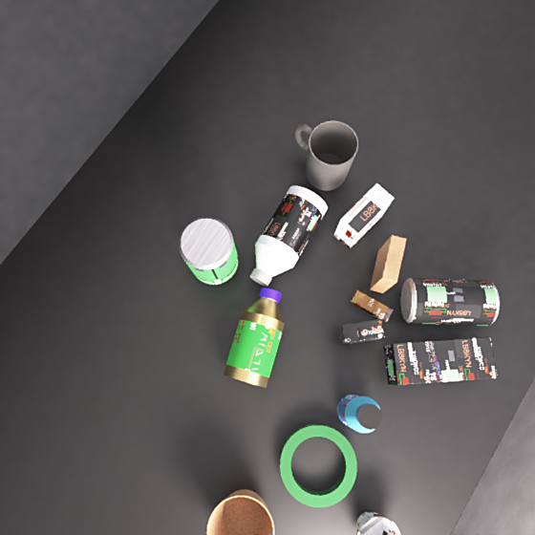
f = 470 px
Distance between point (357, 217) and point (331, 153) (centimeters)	16
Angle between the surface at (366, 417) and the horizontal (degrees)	0
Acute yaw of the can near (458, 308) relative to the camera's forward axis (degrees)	87
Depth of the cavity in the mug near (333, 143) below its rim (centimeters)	9
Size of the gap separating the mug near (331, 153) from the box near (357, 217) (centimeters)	5
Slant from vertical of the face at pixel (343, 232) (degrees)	0
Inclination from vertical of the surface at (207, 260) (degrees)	88
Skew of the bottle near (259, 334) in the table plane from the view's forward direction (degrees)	18
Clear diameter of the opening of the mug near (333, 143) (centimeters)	7
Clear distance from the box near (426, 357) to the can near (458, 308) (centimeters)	2
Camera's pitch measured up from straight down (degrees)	13
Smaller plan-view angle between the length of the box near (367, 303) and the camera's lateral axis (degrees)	29
